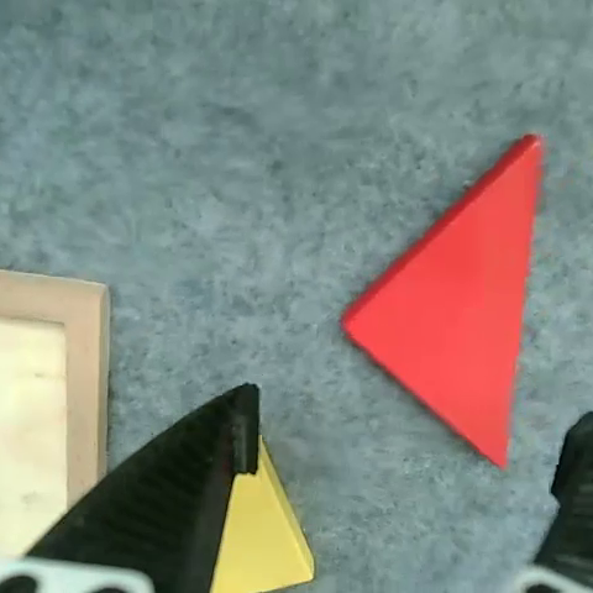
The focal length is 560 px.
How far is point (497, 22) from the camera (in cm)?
13.4
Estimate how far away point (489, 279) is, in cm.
15.0
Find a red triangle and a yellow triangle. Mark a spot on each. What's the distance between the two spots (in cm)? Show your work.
Red triangle: pixel (439, 320), depth ≈ 15.3 cm
Yellow triangle: pixel (263, 552), depth ≈ 17.9 cm
Difference in the image plane ≈ 9.0 cm
Depth difference = 17.9 - 15.3 = 2.6 cm
Distance = √(difference in the image plane² + depth difference²) = √(9.0² + 2.6²) = 9.4 cm
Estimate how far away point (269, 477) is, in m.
0.170
